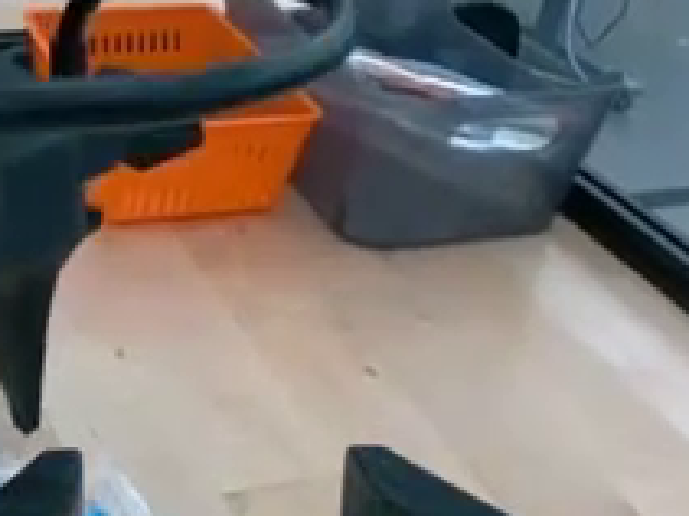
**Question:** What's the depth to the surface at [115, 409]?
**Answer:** 386 mm.

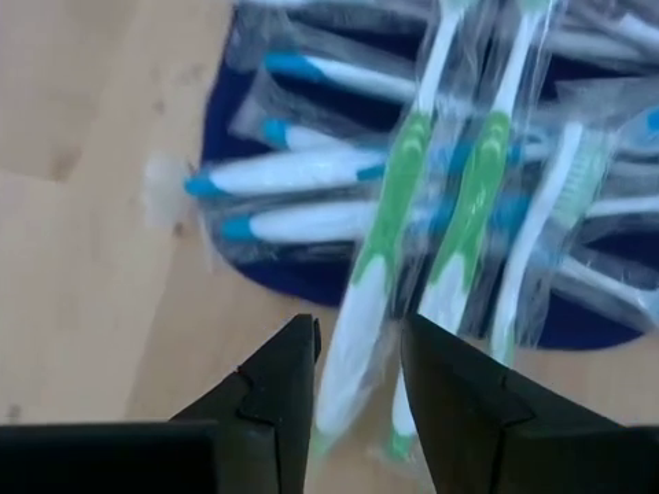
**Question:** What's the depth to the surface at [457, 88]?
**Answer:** 160 mm.

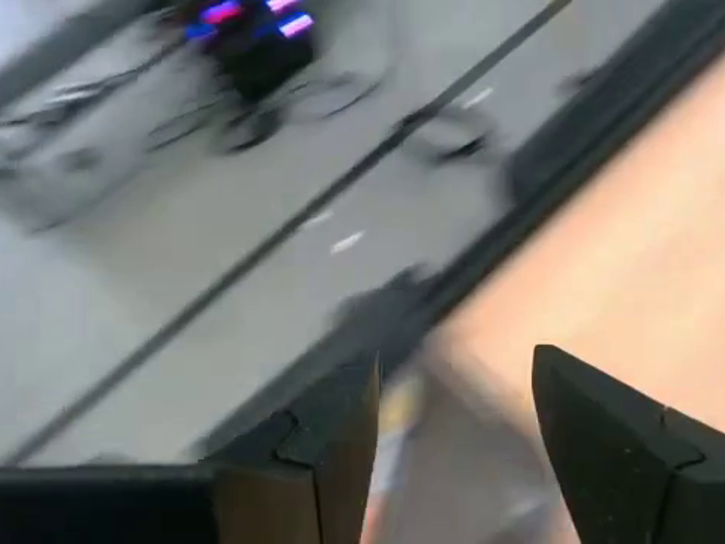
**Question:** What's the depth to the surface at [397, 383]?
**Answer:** 297 mm.

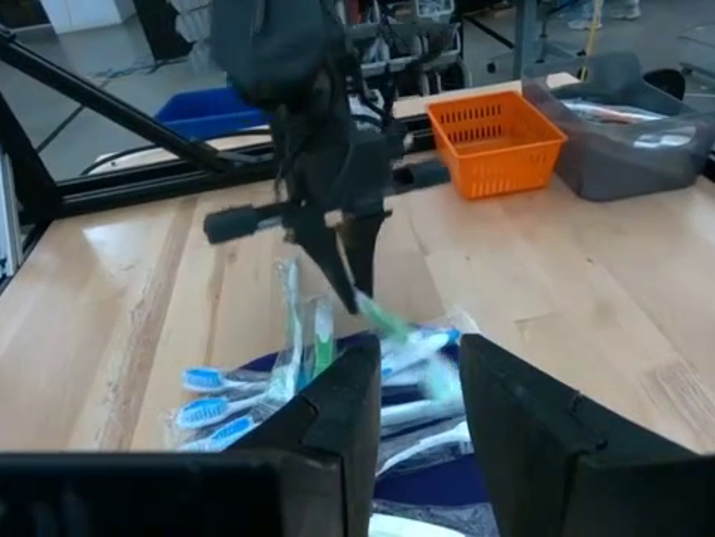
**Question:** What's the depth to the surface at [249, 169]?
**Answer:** 592 mm.

